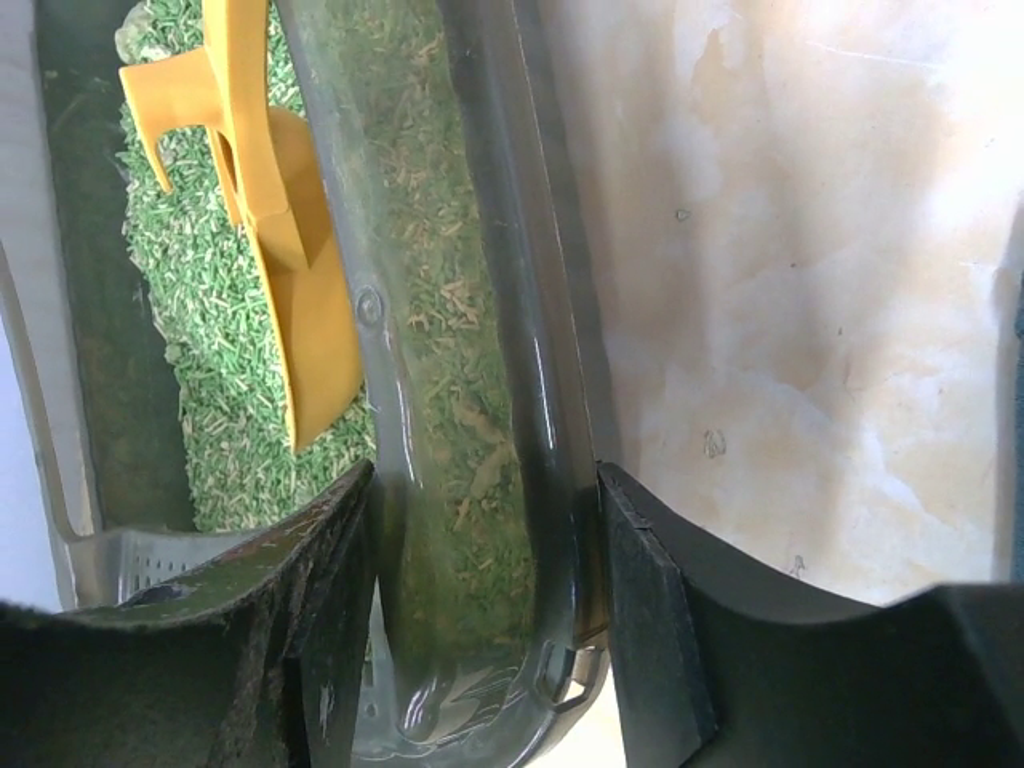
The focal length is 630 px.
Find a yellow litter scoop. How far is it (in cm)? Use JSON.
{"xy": [212, 87], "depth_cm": 13.4}
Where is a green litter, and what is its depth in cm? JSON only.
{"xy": [247, 480], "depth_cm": 27.7}
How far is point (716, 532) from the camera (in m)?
0.168
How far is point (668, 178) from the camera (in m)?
0.169
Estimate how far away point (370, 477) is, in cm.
13.2
